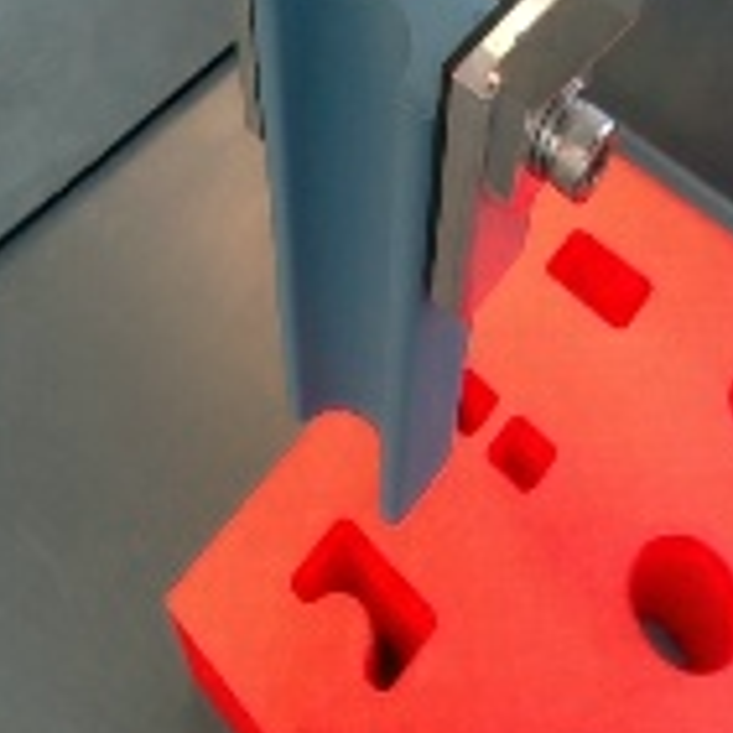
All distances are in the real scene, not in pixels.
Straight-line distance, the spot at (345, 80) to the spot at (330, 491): 15.3 centimeters.
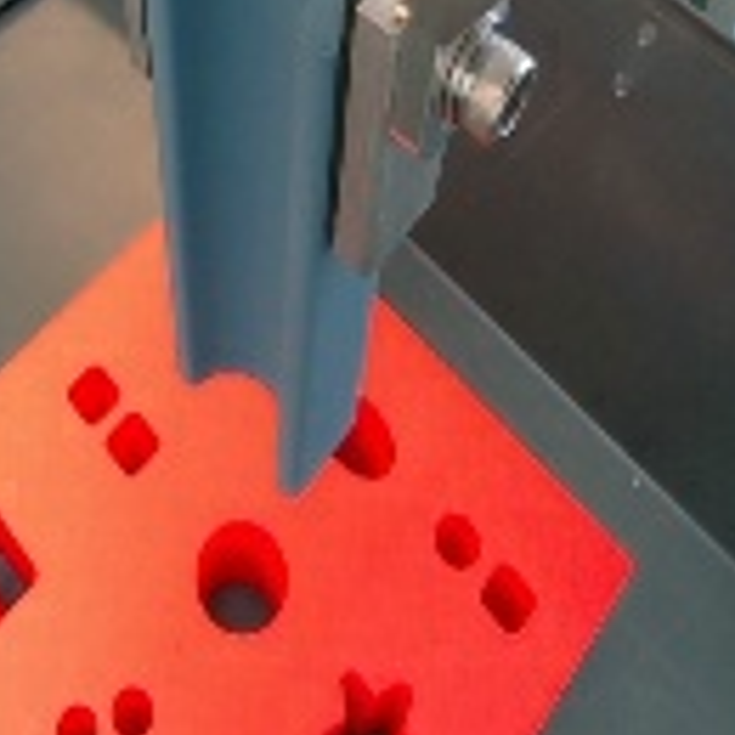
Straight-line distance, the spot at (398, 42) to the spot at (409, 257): 36.8 centimeters.
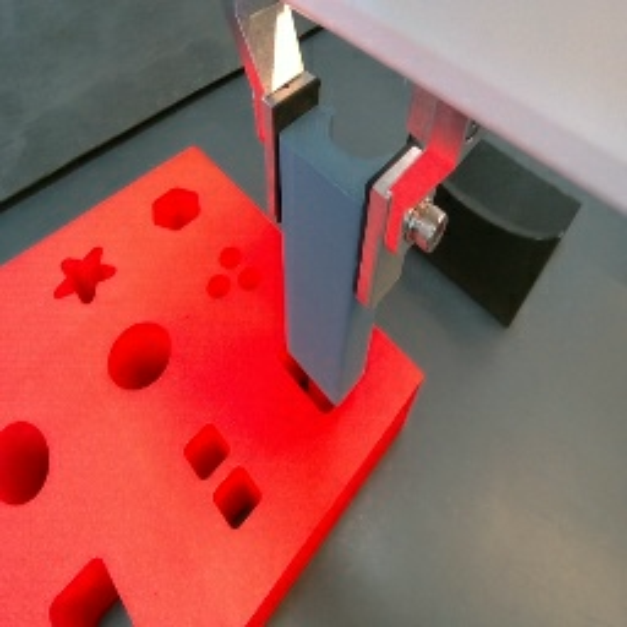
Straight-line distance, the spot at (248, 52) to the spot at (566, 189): 38.8 centimeters.
